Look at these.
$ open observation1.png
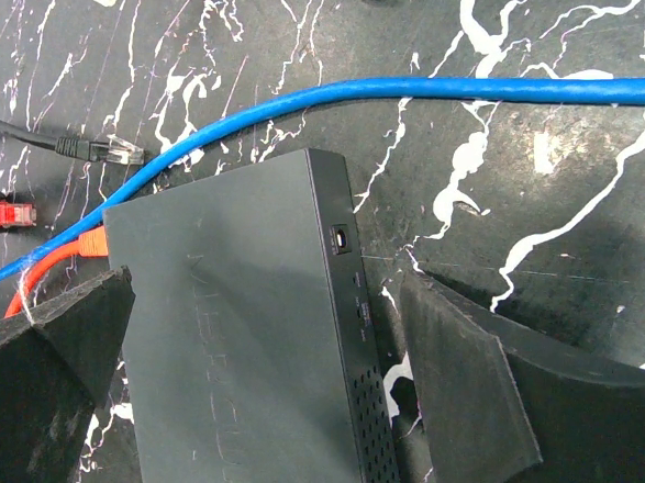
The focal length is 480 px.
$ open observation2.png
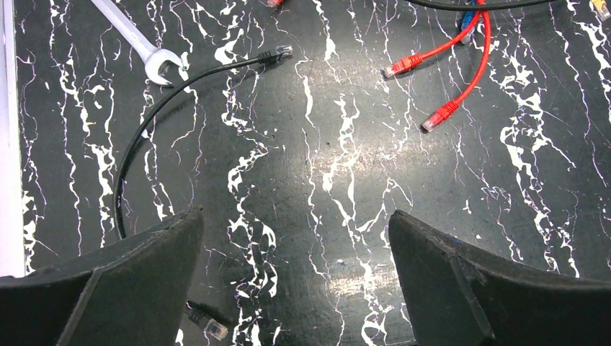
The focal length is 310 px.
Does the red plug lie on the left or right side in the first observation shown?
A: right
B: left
B: left
